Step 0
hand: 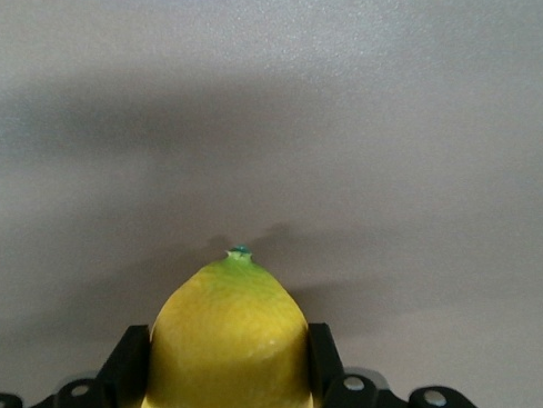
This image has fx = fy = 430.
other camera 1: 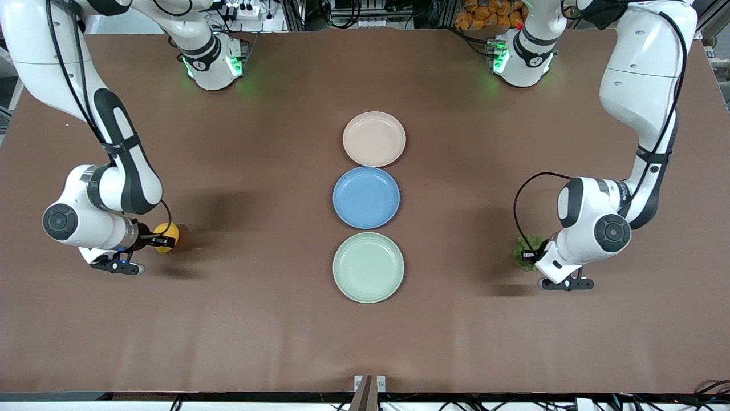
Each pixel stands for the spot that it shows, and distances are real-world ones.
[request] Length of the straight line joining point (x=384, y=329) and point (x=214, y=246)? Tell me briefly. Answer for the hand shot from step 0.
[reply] About 3.2 inches, straight-line.
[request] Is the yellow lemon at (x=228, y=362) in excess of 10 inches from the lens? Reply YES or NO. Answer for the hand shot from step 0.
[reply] NO
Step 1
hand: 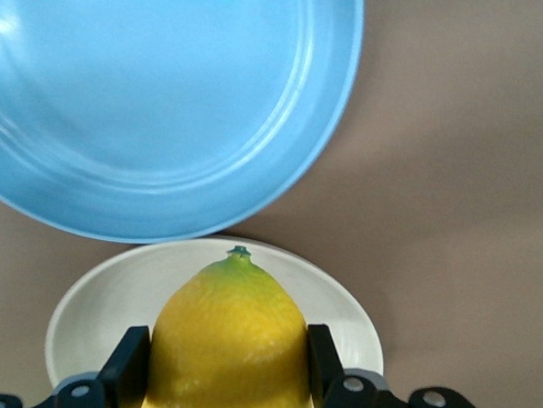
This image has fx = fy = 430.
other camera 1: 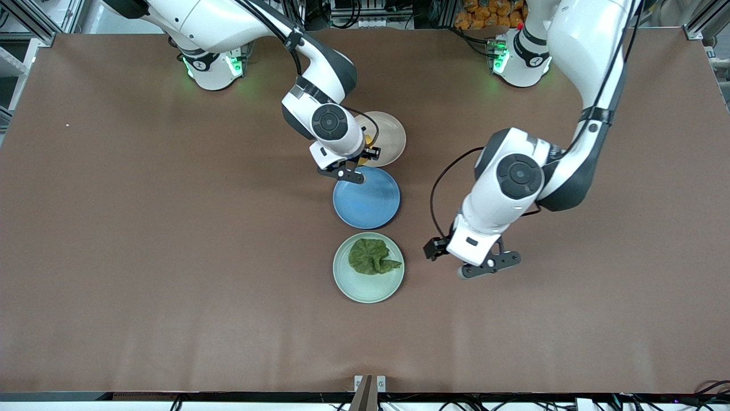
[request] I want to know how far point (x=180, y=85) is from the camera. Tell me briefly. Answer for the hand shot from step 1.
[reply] About 7.5 inches from the camera.
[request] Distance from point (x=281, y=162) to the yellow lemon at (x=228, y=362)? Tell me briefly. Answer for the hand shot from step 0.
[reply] Close to 2.8 inches.
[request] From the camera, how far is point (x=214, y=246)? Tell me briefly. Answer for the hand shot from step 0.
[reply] The camera is 6.7 inches from point (x=214, y=246).
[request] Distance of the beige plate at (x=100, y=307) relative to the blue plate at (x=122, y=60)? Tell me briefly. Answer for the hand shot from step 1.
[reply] About 5.7 inches, straight-line.
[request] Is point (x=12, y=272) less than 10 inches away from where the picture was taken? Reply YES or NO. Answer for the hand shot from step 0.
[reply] YES
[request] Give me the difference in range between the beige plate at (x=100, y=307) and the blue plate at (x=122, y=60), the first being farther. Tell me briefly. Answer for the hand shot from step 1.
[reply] The beige plate at (x=100, y=307) is 2.6 inches farther back.
